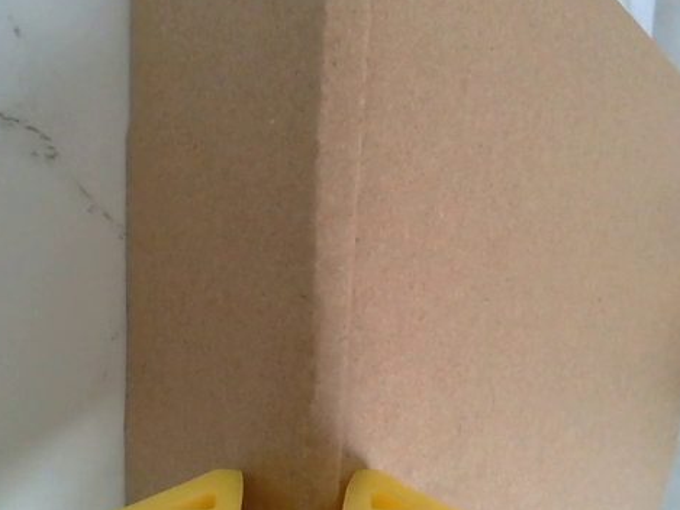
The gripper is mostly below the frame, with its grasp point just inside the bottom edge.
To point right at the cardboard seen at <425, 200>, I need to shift 2.2 cm right and 4.4 cm up.
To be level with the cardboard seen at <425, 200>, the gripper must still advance 2.6 cm.
